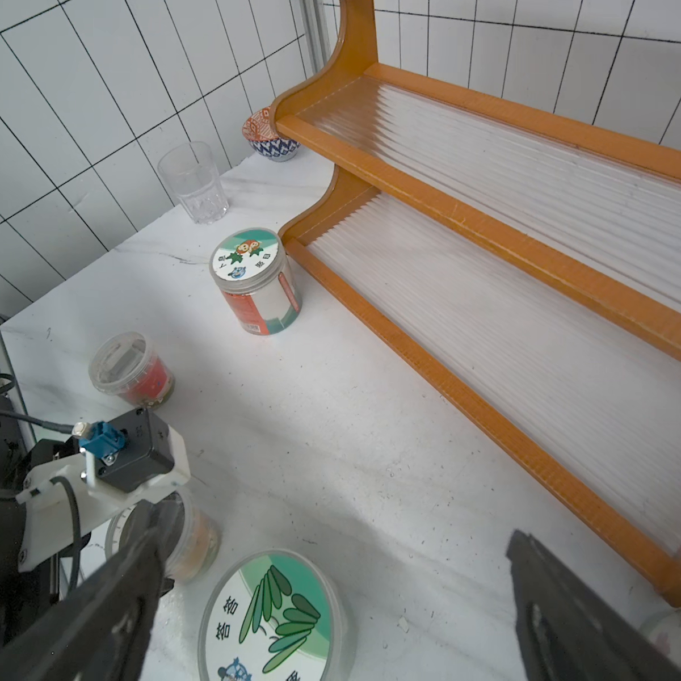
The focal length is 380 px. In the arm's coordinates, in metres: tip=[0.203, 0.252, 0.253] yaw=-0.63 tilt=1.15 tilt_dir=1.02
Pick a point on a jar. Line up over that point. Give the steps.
Jar: at (248, 263)
Spot straight below the gripper: (390, 633)
Gap right in the picture ≈ -0.120 m
Gap up in the picture ≈ 0.297 m
Picture right, in the arm's axes = (cos(yaw), sin(yaw)) = (cos(-0.63), sin(-0.63)) = (0.808, -0.589)
Picture up, in the arm's axes = (-sin(yaw), cos(yaw)) = (0.589, 0.808)
Move = gap right × picture right + gap up × picture up = -0.120 × (0.808, -0.589) + 0.297 × (0.589, 0.808) = (0.078, 0.311) m
Goal = tip + move = (0.203, 0.252) + (0.078, 0.311) = (0.281, 0.563) m
Distance to move = √(0.078² + 0.311²) = 0.321 m
Lined up before the move (within 0.02 m)? 0.321 ≥ 0.02, so no
